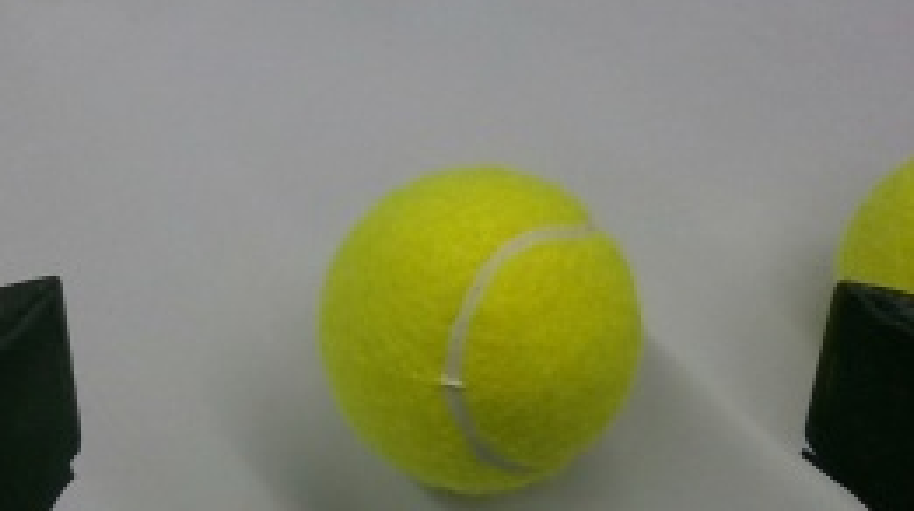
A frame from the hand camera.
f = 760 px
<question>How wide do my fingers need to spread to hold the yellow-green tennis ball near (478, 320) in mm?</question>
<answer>60 mm</answer>
